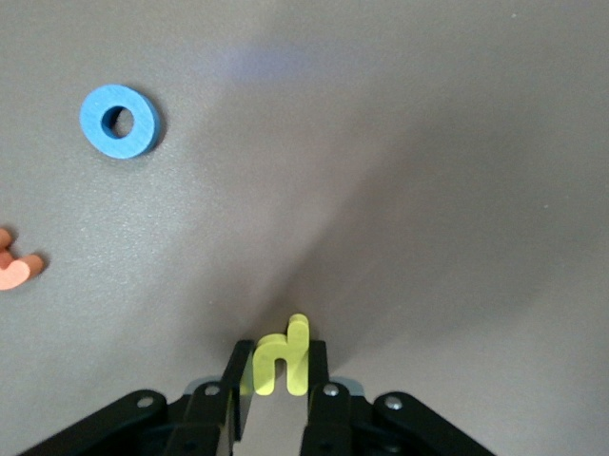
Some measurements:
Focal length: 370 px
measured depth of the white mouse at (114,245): no white mouse visible
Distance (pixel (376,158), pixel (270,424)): 12.5 centimetres
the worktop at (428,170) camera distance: 14.6 centimetres
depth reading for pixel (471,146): 14.5 centimetres
